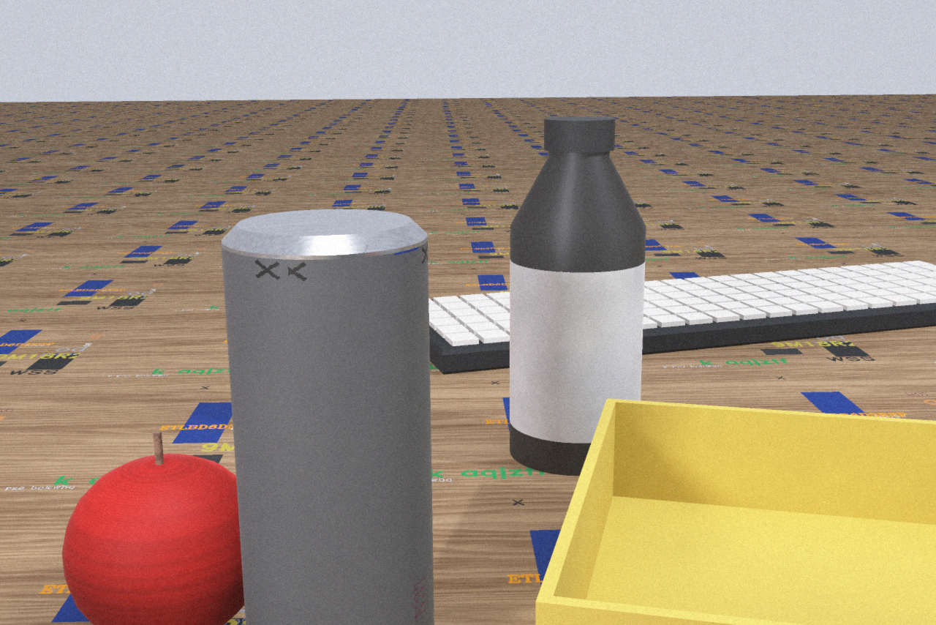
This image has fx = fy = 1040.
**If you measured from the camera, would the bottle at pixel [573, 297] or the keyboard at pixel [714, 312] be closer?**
bottle

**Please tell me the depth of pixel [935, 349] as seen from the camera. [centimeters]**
63.4

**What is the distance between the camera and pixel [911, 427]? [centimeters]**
38.5

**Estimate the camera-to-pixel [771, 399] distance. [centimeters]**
54.4

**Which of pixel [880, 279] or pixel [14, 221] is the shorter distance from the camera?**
pixel [880, 279]

